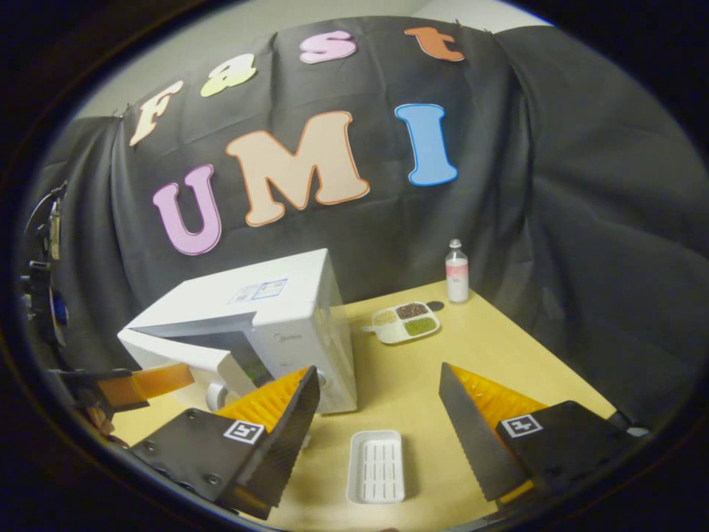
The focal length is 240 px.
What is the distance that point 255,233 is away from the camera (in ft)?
2.126

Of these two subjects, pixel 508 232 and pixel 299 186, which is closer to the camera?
pixel 299 186

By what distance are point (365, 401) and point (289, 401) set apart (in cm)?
34.0

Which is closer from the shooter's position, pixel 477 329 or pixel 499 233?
pixel 477 329

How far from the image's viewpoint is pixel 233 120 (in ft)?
1.656

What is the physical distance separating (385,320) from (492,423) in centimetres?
53.9

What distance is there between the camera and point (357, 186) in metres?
0.617

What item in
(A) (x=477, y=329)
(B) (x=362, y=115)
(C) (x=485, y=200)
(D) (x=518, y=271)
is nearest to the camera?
(A) (x=477, y=329)

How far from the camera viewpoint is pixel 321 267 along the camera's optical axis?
399mm

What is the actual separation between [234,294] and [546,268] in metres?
0.967

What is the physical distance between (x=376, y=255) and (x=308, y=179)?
31.8 cm

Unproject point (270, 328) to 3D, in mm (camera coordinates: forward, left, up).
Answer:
(260, 101, -83)

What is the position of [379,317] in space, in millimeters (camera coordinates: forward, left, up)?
(615, -65, -155)

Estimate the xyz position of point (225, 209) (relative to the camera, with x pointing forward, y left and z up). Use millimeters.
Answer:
(611, 386, 191)

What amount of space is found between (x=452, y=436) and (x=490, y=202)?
0.733 m

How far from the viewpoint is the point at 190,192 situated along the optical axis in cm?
58.1

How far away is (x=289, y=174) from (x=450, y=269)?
0.519 m

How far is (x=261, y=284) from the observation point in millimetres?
371

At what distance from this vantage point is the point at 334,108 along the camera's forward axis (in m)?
0.519

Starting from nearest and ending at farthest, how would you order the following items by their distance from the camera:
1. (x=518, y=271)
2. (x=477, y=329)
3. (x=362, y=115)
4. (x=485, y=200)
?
(x=477, y=329) < (x=362, y=115) < (x=485, y=200) < (x=518, y=271)

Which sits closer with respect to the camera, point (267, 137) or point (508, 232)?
point (267, 137)

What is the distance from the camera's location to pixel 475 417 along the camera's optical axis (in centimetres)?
7.2

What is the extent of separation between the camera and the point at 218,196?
595mm
